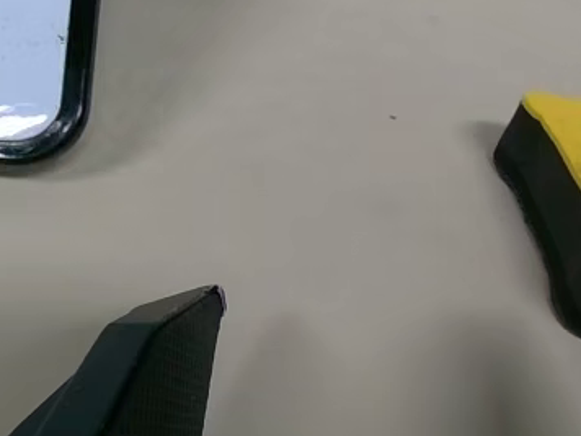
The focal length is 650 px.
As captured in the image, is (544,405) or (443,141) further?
(443,141)

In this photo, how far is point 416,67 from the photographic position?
195 millimetres

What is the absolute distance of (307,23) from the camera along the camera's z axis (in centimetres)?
20.1

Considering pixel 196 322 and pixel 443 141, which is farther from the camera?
pixel 443 141

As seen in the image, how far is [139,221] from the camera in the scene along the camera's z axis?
0.14 m

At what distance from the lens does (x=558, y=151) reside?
146mm

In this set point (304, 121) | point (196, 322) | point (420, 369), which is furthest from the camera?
point (304, 121)

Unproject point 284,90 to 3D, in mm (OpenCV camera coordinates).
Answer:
(-1, -34, 177)

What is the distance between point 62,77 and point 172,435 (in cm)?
9.3

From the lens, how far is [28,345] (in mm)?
117

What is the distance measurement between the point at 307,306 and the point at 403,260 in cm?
2.7

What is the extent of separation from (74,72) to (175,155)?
2.7 cm

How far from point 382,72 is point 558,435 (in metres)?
0.11

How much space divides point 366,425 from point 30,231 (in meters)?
0.08

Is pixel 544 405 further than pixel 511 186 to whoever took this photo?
No

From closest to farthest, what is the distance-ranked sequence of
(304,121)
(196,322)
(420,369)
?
(196,322) → (420,369) → (304,121)

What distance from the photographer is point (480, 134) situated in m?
0.18

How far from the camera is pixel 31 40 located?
145 millimetres

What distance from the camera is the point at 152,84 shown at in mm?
171

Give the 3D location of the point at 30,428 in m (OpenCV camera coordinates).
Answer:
(-0.025, 0.021, 0.065)

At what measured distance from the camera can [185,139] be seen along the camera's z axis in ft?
0.52

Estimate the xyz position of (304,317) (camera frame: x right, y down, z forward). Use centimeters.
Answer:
(0.3, 2.0, 12.8)

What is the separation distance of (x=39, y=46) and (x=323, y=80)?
7.3 cm
